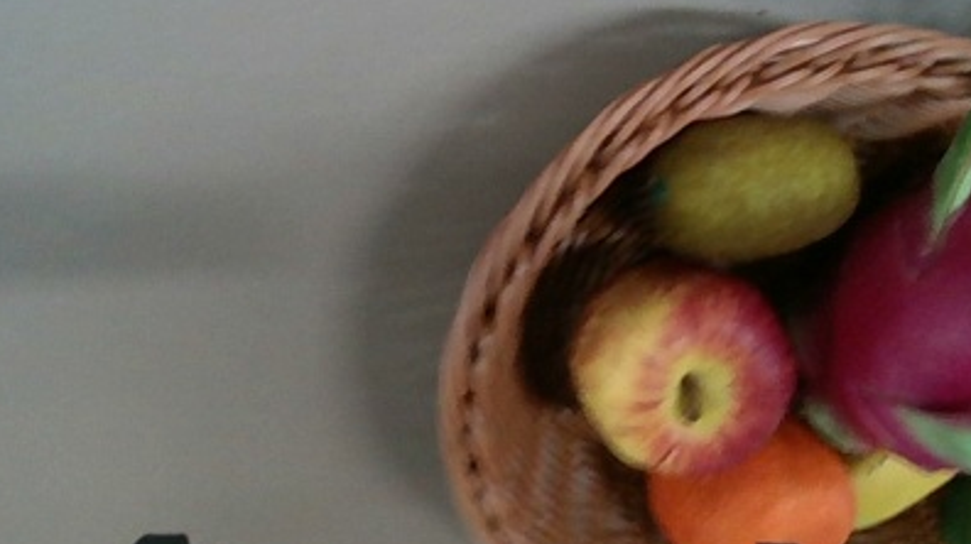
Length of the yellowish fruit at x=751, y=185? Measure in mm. 64 mm
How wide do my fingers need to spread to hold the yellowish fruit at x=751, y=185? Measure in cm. 4.5 cm
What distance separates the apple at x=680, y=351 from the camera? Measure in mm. 296 mm
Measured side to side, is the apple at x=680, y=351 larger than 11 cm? nope
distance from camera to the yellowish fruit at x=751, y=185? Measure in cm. 28.6 cm
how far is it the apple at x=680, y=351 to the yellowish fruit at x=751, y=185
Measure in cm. 5.6 cm
